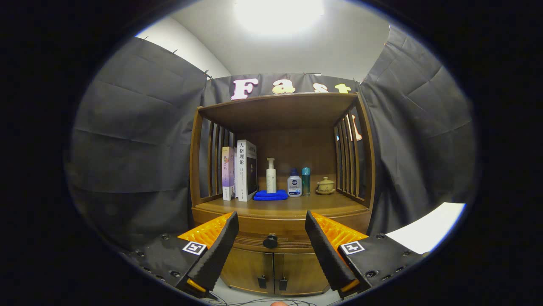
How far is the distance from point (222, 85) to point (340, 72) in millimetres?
2220

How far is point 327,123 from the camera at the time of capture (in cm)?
60.8

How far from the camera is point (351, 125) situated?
431mm

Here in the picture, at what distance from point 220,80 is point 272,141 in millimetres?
1250

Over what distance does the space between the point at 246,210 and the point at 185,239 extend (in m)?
0.343

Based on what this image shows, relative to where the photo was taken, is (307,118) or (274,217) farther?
(307,118)

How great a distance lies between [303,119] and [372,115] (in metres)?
1.100

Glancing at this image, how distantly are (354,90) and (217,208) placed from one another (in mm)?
1889

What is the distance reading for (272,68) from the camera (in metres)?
2.194

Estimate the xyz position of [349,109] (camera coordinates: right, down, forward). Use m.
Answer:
(0.275, -0.208, 0.433)

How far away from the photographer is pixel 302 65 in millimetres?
2045

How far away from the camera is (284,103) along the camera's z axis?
1.400 ft

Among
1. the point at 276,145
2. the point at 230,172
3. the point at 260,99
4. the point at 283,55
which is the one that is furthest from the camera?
the point at 283,55

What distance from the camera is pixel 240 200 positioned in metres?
0.493

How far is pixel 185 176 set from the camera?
33.14 inches

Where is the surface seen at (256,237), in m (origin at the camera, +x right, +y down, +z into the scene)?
(-0.050, 0.245, 0.319)

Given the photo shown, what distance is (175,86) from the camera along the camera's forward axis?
2.643 ft

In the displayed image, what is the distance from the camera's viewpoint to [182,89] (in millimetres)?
889

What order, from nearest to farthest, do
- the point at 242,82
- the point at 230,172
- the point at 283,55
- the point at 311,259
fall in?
the point at 311,259, the point at 230,172, the point at 242,82, the point at 283,55

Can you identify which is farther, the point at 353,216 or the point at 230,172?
the point at 230,172

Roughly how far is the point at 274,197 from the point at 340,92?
5.016 feet

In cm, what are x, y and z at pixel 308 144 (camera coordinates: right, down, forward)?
(16.7, -8.1, 68.3)

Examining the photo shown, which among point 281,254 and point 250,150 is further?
point 250,150
